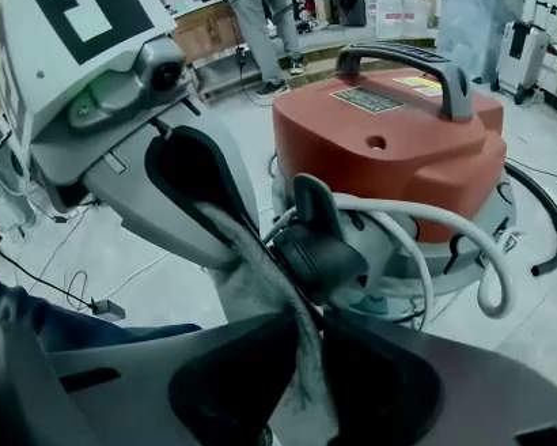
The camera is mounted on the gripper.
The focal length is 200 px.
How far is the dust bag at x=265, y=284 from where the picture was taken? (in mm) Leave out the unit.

122

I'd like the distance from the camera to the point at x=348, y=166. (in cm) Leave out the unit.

11

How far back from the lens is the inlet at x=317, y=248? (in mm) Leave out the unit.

119

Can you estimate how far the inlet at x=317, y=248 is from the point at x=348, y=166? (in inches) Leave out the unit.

2

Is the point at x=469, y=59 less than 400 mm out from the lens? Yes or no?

No

